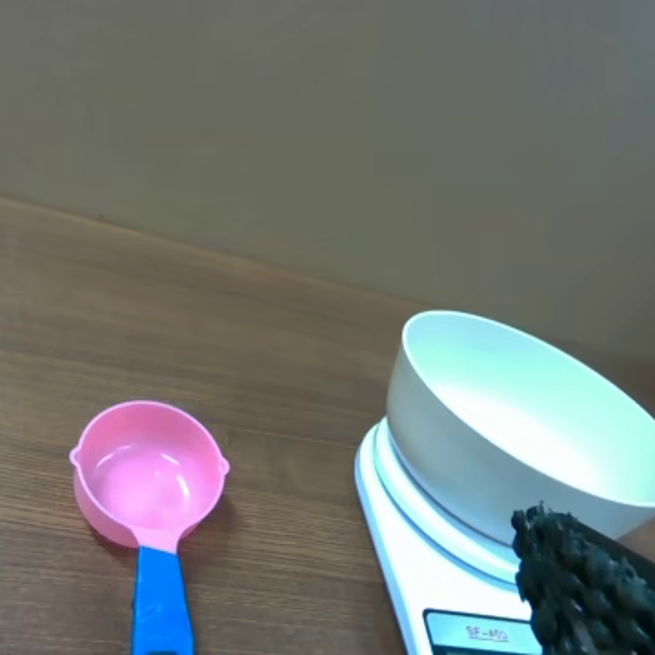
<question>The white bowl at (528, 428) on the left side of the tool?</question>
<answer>No</answer>
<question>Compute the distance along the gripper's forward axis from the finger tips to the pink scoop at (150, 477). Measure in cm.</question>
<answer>18</answer>
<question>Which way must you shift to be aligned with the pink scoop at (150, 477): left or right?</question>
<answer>left</answer>
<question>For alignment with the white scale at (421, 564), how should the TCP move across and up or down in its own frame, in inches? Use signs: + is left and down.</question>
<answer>-3, 7</answer>
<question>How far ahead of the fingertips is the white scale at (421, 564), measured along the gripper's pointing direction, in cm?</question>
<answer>15</answer>
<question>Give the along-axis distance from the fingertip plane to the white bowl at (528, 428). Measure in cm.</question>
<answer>26</answer>
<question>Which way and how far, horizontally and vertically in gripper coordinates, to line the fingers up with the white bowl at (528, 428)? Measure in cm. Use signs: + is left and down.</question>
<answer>-19, 17</answer>
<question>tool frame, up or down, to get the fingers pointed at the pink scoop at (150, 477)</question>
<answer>down</answer>
